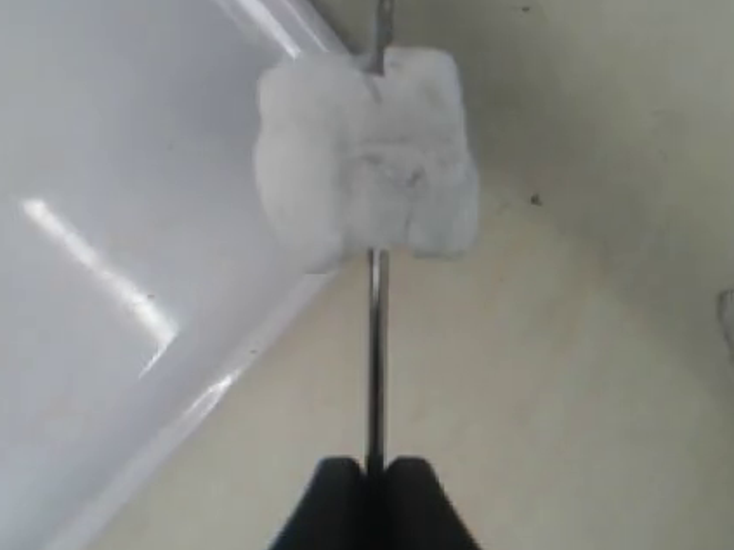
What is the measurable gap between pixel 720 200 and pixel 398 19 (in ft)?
0.545

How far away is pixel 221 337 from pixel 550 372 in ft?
0.409

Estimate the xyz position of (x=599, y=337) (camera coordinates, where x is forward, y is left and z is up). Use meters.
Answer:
(0.318, -0.087, -0.023)

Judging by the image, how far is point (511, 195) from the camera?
31.0 cm

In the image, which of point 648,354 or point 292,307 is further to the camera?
point 648,354

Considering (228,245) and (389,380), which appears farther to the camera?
(389,380)

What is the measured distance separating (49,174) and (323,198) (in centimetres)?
14.5

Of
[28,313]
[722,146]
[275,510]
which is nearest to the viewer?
[28,313]

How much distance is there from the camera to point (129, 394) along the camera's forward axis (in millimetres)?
227

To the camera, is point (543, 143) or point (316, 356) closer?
point (316, 356)

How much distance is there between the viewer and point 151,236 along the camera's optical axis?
23.9 centimetres

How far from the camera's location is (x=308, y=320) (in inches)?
10.22

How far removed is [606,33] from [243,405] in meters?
0.216

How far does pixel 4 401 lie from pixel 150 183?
70 mm

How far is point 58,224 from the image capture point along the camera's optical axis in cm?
22.7

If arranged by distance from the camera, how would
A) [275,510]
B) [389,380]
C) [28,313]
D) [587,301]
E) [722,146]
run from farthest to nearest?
1. [722,146]
2. [587,301]
3. [389,380]
4. [275,510]
5. [28,313]

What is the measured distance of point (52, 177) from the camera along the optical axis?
0.229m

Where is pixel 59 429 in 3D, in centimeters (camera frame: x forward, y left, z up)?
(21.8, 7.8, -3.9)

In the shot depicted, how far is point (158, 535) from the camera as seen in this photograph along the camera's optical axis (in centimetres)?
22.6

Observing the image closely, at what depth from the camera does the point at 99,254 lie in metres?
0.231

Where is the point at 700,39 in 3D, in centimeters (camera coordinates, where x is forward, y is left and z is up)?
(37.9, -14.6, 10.3)

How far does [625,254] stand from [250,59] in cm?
16.3

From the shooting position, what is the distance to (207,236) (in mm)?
247
